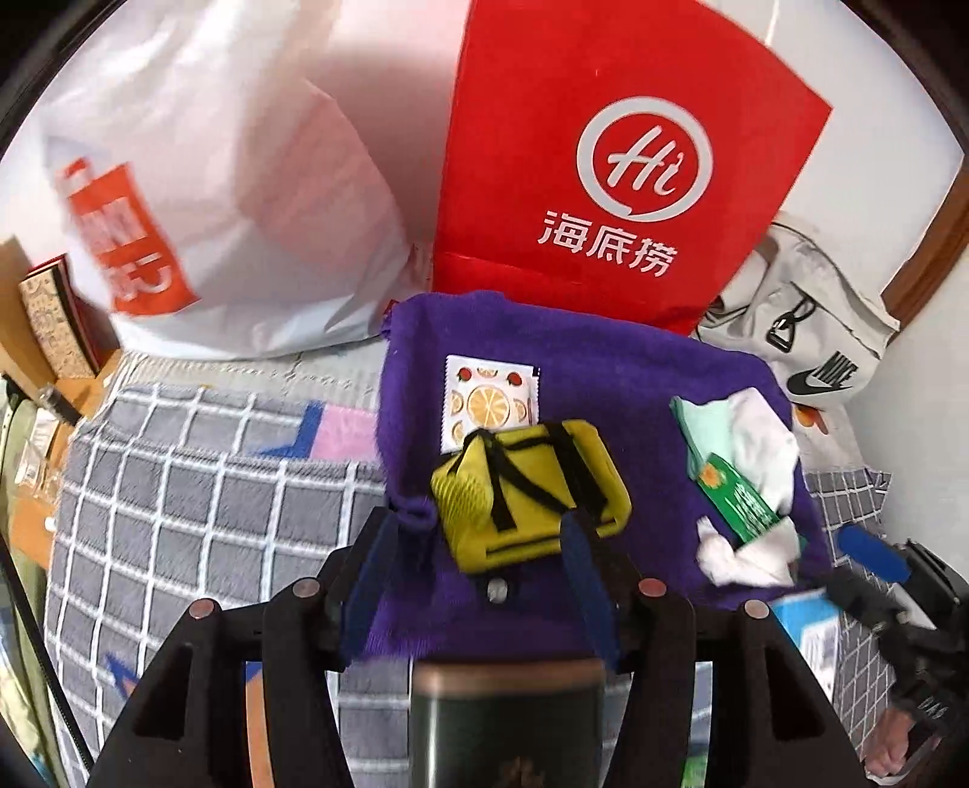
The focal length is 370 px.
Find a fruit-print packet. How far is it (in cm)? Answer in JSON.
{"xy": [492, 395], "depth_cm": 23.7}
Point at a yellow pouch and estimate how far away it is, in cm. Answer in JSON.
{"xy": [502, 493], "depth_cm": 19.4}
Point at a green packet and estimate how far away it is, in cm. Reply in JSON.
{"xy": [731, 493], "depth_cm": 22.5}
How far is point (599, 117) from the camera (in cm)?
14.0
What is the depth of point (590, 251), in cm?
22.1
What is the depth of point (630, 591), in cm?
7.4
